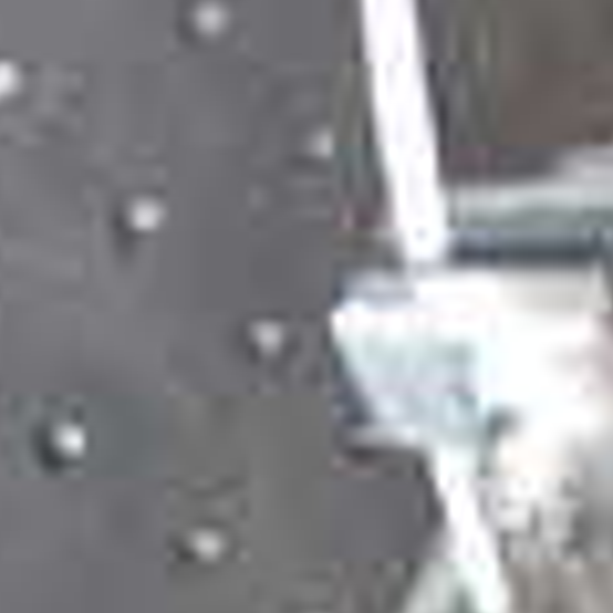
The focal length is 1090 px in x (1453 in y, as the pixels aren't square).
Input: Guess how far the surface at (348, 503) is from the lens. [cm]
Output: 16.8
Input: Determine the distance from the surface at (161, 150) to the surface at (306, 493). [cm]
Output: 4.5
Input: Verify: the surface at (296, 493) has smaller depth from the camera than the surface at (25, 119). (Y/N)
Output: N
